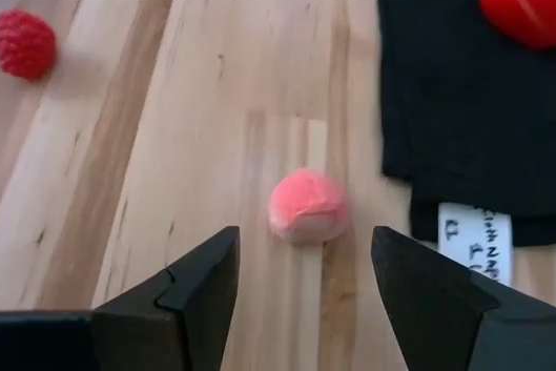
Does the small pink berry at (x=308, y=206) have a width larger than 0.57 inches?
Yes
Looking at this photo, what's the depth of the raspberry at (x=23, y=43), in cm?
About 14.2 centimetres
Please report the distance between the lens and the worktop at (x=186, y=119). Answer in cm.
About 16.2 centimetres
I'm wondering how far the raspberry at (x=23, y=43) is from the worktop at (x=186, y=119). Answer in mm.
About 72 millimetres
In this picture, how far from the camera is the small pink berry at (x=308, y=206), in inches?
About 4.9 inches
